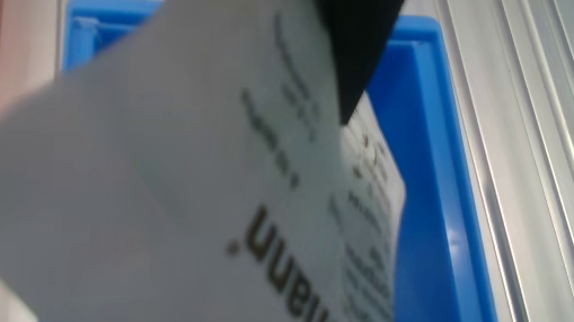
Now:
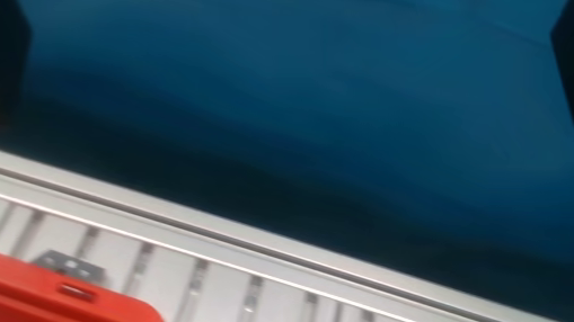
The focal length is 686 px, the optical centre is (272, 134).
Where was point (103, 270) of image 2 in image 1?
out of view
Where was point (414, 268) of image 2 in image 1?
out of view
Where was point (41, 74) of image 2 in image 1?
out of view
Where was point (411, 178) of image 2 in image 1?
out of view
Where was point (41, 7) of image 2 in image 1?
out of view
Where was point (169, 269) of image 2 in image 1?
out of view
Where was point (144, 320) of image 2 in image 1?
out of view
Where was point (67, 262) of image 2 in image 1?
out of view
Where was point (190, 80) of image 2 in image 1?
out of view
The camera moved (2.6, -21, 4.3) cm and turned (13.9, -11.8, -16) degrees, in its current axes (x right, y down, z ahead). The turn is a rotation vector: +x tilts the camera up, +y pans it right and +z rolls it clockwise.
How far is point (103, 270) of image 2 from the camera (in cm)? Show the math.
Match in image 1: out of view, so can't triangulate
Depth by eye ~ 46.2 cm
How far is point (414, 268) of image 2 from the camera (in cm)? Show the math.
Match in image 1: out of view, so can't triangulate
Depth by eye ~ 61.4 cm
